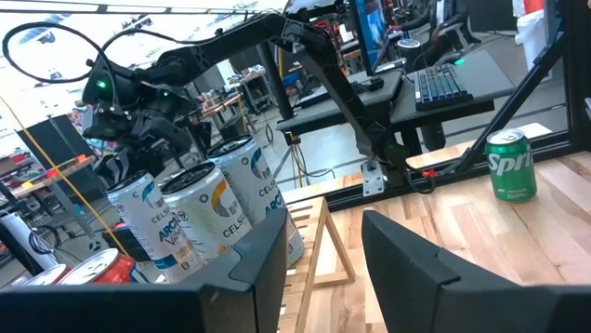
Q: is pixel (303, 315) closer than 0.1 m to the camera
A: Nope
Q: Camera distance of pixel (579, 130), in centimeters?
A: 57 cm
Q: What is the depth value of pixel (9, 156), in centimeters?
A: 391 cm
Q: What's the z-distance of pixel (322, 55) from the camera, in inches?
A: 22 in
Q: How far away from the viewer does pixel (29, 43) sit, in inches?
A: 164 in
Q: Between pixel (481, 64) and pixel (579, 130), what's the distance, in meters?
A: 0.67 m
